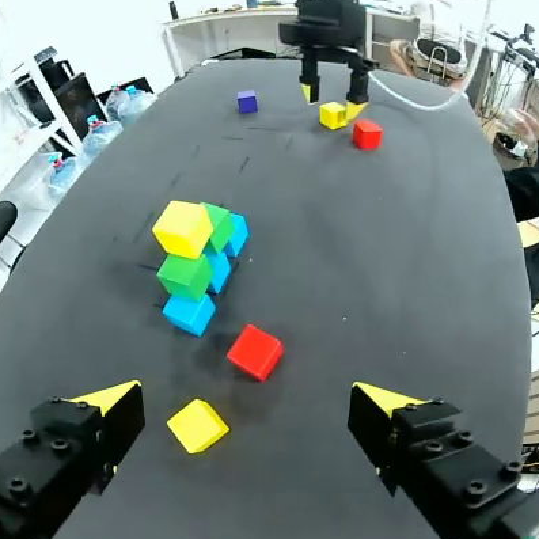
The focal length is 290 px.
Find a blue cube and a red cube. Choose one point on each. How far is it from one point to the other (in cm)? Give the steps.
Blue cube: pixel (192, 315), depth ≈ 22.7 cm
Red cube: pixel (257, 350), depth ≈ 20.6 cm
Difference in the image plane ≈ 5.7 cm
Depth difference = 22.7 − 20.6 = 2.1 cm
Straight-line distance = √(difference in the image plane² + depth difference²) = √(5.7² + 2.1²) = 6.1 cm
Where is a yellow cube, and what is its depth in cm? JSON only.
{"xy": [182, 228], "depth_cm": 19.5}
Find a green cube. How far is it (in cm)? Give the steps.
Location: (185, 279)
Edge pixels: (159, 277), (211, 277)
Span in the image = 211 − 159 = 52 px
Actual span ≈ 4.1 cm
Distance from the camera = focal length × actual span / span in the image = 290 × 4.1 / 52 = 22.9 cm
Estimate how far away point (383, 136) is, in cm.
35.0
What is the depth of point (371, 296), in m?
0.240
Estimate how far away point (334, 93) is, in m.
0.433
